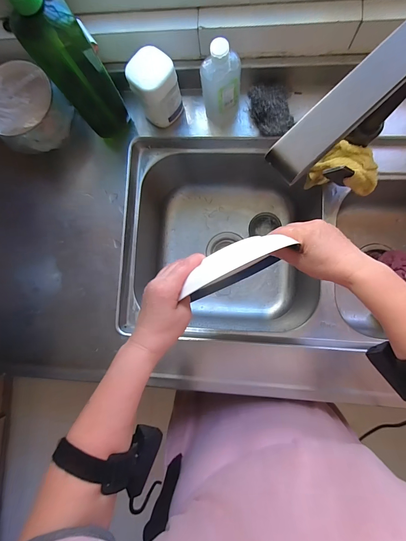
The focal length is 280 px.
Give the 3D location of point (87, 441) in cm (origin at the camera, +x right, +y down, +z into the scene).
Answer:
(-11.9, 17.5, 28.4)

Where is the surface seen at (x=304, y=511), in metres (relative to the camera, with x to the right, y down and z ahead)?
(0.082, 0.193, 0.222)

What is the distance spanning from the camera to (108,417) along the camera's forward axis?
0.30 metres

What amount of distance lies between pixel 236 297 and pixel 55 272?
41.1cm

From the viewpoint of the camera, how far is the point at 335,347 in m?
0.50

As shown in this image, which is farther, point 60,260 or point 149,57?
point 60,260

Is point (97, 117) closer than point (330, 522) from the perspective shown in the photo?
No

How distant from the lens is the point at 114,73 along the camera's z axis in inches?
19.85

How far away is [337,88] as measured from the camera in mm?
195

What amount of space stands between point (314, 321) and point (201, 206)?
0.39 metres

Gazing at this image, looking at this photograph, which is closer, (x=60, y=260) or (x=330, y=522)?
(x=330, y=522)

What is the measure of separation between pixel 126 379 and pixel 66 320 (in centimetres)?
28.7

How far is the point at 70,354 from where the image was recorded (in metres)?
0.54

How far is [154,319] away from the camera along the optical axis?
1.065 ft

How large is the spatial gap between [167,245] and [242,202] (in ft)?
0.72

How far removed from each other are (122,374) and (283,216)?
20.47 inches

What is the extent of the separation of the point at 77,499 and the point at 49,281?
1.253 feet

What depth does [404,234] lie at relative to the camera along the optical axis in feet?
2.13

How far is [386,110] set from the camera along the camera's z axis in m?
0.36

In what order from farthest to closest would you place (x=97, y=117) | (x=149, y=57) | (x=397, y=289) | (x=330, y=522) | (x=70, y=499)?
(x=97, y=117), (x=149, y=57), (x=397, y=289), (x=70, y=499), (x=330, y=522)

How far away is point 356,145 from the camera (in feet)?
1.36

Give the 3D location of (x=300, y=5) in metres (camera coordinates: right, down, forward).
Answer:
(0.150, -0.408, 0.427)

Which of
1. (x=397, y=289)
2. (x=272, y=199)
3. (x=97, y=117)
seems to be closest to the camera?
(x=397, y=289)
